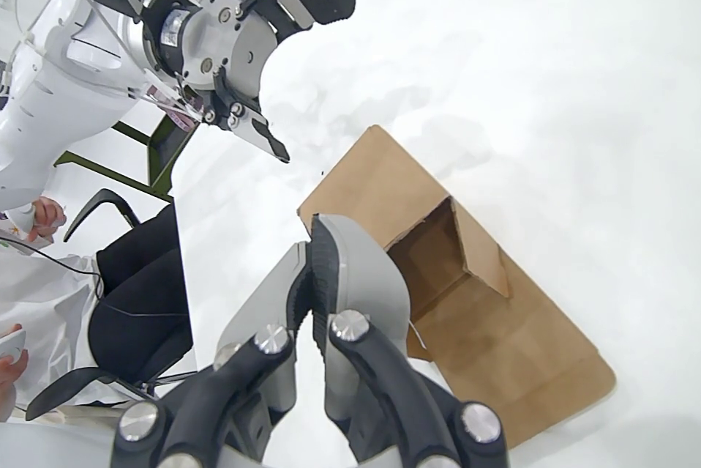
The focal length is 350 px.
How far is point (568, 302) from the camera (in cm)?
19.0
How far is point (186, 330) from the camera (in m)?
0.724
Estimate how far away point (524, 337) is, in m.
0.200
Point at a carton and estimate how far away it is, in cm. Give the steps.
Position in the image: (501, 343)
Endpoints: (331, 170), (566, 418)
Apparent span = sqrt((566 - 331)^2 + (418 - 170)^2) = 342 px
Physical span ≈ 19.6 cm
Distance = focal length * physical span / apparent span = 350 * 19.6 / 342 = 20.1 cm
